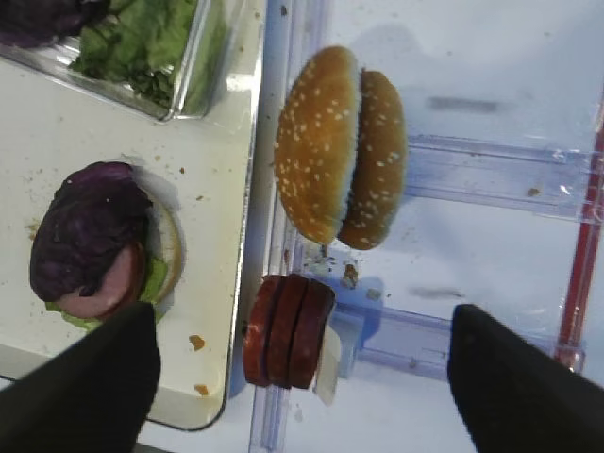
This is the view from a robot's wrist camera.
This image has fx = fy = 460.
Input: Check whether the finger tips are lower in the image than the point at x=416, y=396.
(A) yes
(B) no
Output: (B)
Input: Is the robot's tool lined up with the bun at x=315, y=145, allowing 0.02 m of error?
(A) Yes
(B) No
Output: (B)
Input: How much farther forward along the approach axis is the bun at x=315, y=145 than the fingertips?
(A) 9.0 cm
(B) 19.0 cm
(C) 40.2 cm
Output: (A)
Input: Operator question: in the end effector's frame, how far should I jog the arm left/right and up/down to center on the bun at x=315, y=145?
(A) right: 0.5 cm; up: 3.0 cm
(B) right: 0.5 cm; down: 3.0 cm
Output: (A)
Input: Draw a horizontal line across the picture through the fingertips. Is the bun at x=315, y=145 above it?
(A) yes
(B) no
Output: (A)
